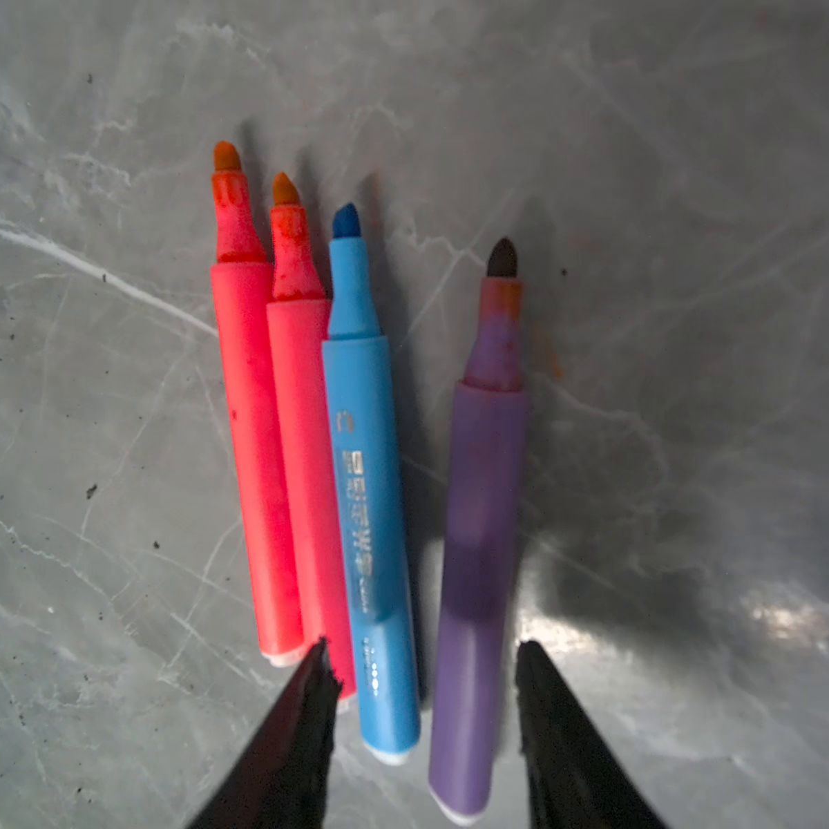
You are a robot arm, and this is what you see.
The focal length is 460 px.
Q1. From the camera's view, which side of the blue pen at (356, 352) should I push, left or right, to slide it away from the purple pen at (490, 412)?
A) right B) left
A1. A

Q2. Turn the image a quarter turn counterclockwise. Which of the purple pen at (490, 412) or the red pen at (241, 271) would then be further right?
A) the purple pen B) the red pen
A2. A

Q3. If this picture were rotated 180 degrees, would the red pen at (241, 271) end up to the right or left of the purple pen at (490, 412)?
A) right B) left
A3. A

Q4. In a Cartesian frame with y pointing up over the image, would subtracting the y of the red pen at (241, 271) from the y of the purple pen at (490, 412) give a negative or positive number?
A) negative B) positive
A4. A

